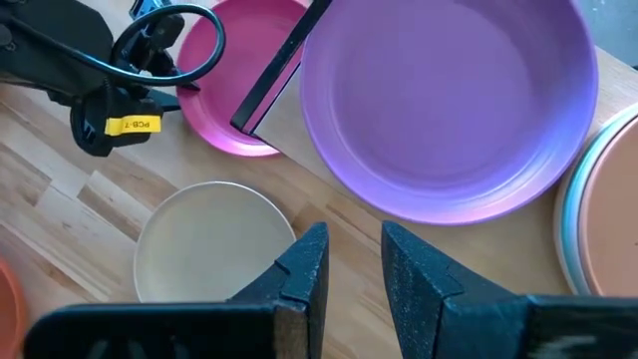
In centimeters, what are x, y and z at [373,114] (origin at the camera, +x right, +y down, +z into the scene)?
(3.7, -5.1, 24.7)

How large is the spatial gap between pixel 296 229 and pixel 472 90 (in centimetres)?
24.8

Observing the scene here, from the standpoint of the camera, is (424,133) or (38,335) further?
(424,133)

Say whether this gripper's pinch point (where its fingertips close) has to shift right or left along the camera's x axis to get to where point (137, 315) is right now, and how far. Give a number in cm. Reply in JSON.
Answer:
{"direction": "left", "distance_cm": 3.1}

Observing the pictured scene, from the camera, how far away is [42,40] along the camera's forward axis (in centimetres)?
20.6

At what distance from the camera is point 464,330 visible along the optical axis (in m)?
0.055

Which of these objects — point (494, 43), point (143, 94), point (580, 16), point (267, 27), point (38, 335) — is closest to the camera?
point (38, 335)

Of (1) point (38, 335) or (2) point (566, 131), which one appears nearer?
(1) point (38, 335)

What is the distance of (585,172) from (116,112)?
0.362 meters

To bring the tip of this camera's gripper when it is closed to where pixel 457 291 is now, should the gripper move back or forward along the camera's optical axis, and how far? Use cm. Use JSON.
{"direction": "back", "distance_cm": 4.8}

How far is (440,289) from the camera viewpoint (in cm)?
6.3

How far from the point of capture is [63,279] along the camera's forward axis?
414 mm

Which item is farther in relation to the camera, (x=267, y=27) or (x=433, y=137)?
(x=267, y=27)

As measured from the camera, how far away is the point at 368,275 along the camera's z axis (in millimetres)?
389

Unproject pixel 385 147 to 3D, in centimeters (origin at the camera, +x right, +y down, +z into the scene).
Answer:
(4.6, -2.5, 24.6)

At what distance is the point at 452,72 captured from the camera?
24.4 centimetres

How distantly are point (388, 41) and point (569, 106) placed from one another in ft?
0.442

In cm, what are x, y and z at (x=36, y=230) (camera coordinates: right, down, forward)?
(-37.7, 6.6, 41.8)

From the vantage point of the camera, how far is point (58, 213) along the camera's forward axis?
0.416 metres

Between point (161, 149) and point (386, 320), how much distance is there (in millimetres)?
351

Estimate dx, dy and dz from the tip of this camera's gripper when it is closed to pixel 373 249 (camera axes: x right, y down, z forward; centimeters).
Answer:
(4.8, 6.5, 28.0)

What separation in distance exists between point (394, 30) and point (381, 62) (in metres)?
0.027

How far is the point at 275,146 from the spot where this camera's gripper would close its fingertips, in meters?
0.157

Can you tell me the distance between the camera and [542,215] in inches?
9.31

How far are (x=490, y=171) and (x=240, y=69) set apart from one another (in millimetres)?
311

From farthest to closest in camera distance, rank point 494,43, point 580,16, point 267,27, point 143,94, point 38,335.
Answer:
1. point 267,27
2. point 143,94
3. point 494,43
4. point 580,16
5. point 38,335

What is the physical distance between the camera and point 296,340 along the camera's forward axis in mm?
45
